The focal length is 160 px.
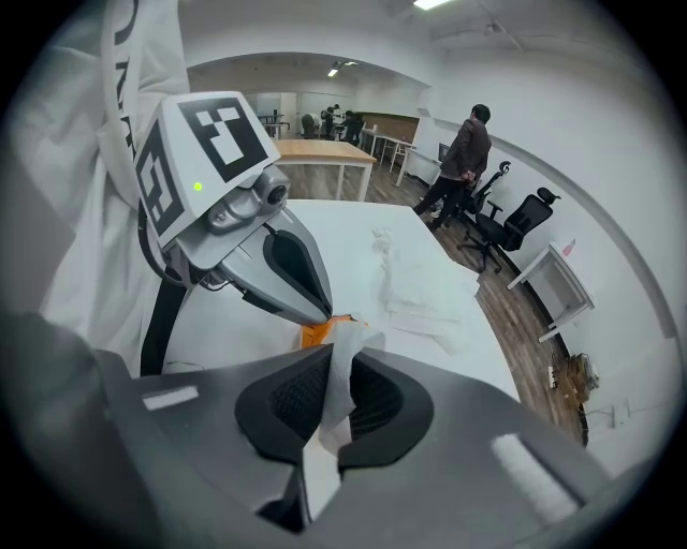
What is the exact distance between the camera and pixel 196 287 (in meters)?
0.233

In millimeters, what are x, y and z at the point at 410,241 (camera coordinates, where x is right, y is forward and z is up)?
(172, 391, 69)

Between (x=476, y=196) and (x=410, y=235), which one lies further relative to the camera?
(x=476, y=196)

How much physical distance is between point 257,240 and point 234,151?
0.063m

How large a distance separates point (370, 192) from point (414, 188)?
1.079m

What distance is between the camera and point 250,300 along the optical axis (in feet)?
0.384

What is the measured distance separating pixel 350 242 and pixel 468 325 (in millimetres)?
291

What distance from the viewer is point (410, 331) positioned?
0.234 metres

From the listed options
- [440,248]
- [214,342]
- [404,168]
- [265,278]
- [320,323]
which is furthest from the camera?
[404,168]

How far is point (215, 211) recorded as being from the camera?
8.1 centimetres

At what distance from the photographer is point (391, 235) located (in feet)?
1.186

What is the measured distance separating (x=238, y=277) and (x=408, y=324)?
9.40 inches

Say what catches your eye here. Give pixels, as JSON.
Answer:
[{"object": "tissue", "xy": [337, 399]}]

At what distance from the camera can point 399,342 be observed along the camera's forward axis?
0.222m

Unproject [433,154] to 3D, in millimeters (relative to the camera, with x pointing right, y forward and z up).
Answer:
(1709, 2458, 2172)

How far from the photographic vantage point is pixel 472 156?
3.377 ft

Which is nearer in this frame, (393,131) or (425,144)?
(425,144)

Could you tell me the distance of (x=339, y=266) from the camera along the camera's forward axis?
0.311 m
